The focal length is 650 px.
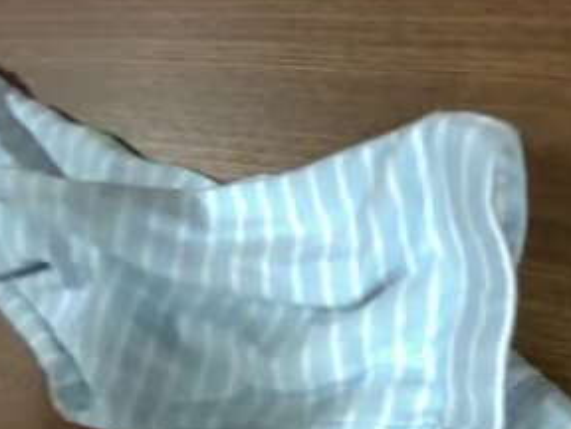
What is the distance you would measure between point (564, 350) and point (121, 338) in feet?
0.48

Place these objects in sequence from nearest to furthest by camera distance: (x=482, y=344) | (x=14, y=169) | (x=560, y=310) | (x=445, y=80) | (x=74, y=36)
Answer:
(x=482, y=344)
(x=560, y=310)
(x=445, y=80)
(x=14, y=169)
(x=74, y=36)

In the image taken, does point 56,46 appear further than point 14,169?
Yes

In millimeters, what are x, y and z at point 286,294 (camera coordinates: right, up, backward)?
(1, -26, -209)

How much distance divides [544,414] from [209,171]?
0.14m

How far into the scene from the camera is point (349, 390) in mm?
198

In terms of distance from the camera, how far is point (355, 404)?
0.20 metres

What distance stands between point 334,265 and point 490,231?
0.175ft

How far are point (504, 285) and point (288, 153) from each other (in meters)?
0.10

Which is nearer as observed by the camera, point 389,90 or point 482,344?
point 482,344

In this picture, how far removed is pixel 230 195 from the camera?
224mm

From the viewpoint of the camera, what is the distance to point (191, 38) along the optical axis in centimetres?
25.1

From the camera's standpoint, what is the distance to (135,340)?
0.23m

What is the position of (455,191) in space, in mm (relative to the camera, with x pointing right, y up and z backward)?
(47, 6, -175)

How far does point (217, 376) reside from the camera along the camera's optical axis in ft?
0.71

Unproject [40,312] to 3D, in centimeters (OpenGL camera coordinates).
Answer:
(-9.3, -3.8, -25.6)

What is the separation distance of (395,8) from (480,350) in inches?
4.73

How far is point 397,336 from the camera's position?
191 mm

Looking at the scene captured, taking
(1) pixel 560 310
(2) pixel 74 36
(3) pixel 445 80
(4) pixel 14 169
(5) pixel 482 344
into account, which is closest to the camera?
(5) pixel 482 344

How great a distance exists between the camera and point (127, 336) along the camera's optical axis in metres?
0.23

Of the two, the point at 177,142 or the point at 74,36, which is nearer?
the point at 177,142

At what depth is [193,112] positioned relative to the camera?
0.25 m

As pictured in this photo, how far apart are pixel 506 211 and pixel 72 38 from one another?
19.2 cm
